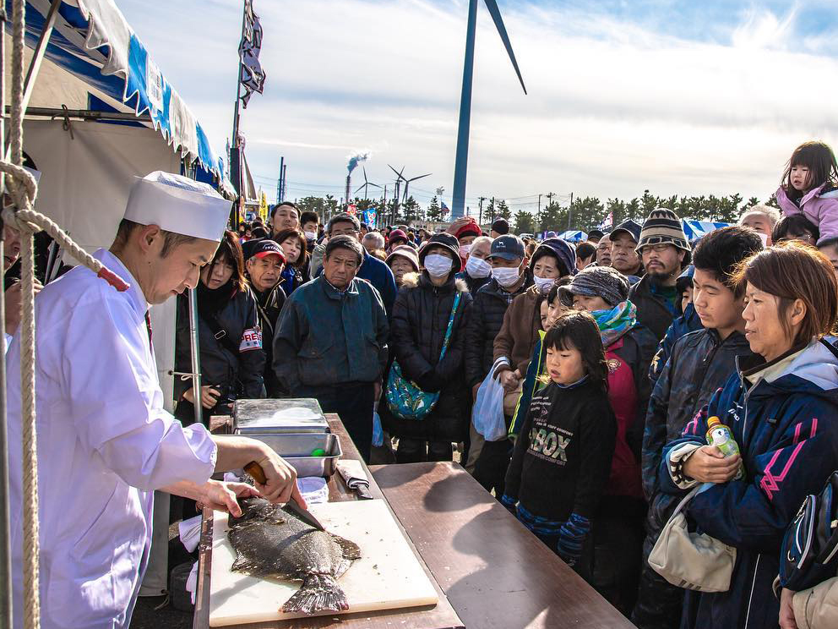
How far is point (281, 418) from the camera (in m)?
2.674
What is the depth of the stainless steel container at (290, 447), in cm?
246.7
